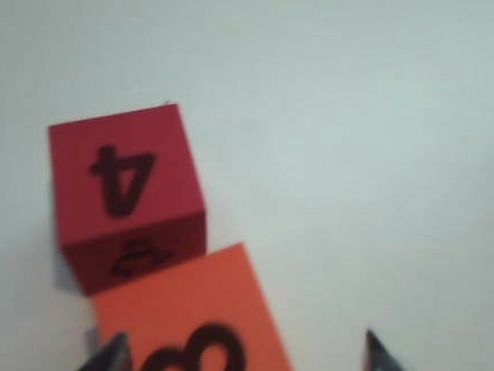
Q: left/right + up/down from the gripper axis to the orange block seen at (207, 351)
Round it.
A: left: 2 cm / down: 5 cm
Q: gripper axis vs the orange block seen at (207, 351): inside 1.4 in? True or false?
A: false
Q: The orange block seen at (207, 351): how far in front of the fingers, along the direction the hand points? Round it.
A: 4 cm
